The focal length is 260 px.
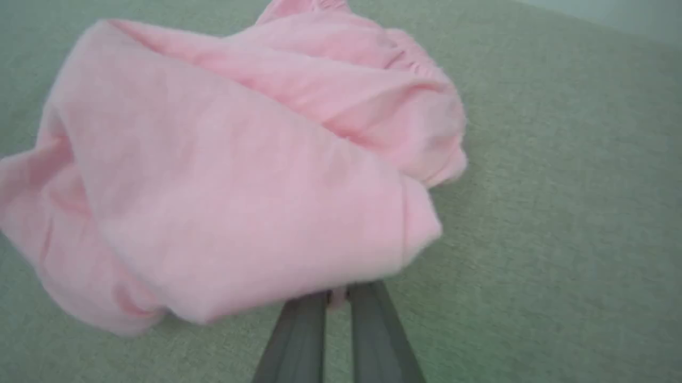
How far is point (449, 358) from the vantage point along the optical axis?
10.7 centimetres

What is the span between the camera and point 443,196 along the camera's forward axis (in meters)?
0.135

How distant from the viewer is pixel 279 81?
9.1cm

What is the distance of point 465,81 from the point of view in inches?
6.86

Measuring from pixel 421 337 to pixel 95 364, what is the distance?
15.2 cm

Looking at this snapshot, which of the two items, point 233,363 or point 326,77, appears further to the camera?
point 233,363

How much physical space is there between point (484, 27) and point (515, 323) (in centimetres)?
21.8

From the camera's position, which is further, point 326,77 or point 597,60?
point 597,60

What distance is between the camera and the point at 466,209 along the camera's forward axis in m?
0.132

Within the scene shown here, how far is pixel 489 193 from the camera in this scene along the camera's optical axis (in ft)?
0.444

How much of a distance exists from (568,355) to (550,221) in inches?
2.32

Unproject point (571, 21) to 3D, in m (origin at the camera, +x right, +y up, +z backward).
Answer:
(0.205, 0.150, -0.219)

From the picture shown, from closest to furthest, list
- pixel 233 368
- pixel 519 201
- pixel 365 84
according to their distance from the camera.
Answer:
pixel 365 84, pixel 233 368, pixel 519 201

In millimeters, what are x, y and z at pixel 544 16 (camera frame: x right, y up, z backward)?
(181, 154, -221)

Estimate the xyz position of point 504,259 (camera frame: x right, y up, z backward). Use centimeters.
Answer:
(7.7, -3.2, -12.1)

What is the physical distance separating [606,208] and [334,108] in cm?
15.0

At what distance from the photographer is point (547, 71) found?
0.180 meters

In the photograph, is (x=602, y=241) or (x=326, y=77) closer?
(x=326, y=77)

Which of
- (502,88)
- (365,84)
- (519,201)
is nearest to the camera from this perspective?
(365,84)

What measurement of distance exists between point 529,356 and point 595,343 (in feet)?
0.099

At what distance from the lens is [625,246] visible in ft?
0.399

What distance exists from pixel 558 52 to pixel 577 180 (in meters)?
0.120

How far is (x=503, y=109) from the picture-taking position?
0.530 ft
